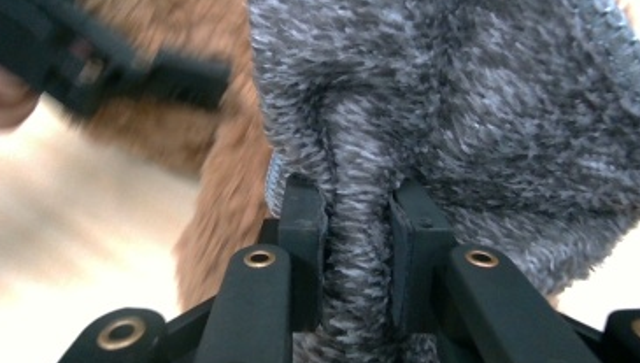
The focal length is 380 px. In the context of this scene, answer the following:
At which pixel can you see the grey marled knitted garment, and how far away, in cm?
(486,113), 8.8 cm

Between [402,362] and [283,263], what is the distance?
45 mm

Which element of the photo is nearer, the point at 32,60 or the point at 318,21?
the point at 318,21

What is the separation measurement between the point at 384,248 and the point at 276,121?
0.038m

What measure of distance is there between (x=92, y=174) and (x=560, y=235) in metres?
0.261

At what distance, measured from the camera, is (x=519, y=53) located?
84mm

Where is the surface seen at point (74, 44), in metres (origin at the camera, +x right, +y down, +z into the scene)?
(-0.095, -0.053, 0.144)

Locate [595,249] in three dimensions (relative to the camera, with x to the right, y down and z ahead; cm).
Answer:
(6.8, 1.7, 9.5)

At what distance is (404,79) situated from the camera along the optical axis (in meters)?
0.084

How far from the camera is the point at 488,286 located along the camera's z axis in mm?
64

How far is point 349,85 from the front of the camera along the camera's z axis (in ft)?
0.283

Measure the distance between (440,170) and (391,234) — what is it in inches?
0.85

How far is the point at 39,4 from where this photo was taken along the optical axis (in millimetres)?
137

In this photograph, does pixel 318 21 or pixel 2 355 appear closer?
pixel 318 21

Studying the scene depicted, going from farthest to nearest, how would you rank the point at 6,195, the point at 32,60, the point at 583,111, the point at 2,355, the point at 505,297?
the point at 6,195 → the point at 2,355 → the point at 32,60 → the point at 583,111 → the point at 505,297

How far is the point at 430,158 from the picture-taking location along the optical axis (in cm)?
9.6

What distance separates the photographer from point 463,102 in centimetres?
9.0

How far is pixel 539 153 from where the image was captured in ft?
0.300
